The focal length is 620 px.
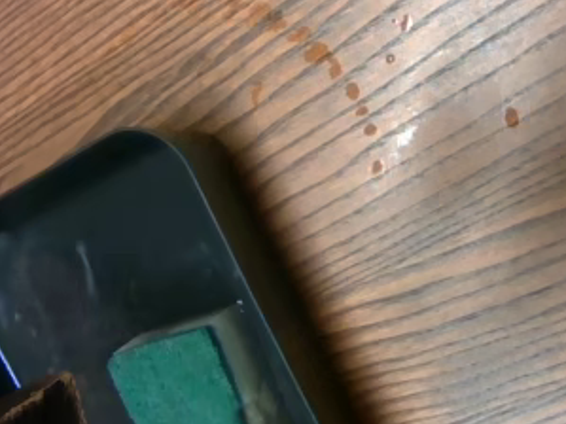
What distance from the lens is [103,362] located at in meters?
0.325

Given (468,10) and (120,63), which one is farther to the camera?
(120,63)

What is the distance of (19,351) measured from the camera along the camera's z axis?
0.344 meters

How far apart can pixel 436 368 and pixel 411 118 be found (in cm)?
10.7

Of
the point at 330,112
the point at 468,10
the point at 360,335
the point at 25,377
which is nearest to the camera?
the point at 468,10

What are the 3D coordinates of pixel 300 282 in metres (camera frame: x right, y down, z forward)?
(0.008, 0.031, 0.273)

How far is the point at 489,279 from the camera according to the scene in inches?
9.42

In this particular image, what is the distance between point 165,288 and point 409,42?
159mm

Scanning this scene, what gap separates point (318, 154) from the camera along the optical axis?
25.5cm

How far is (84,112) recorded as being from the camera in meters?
0.294

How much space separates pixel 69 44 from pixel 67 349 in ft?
0.496

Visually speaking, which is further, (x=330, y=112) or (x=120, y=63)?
(x=120, y=63)

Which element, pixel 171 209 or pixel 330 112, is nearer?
pixel 330 112

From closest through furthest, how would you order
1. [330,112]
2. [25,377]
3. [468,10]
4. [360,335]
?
1. [468,10]
2. [330,112]
3. [360,335]
4. [25,377]

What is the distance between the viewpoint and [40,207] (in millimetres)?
312

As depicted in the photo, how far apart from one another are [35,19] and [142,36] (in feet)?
0.183

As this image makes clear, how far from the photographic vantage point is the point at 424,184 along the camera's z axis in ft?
0.787

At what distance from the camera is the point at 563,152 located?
8.51 inches

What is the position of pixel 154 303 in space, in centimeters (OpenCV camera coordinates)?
(-5.9, 4.3, 30.3)

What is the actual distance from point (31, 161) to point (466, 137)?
20.8cm

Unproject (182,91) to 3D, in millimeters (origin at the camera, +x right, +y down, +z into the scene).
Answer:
(-42, -52, 272)

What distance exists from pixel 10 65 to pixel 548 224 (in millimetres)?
252

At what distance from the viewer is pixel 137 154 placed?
0.280 metres
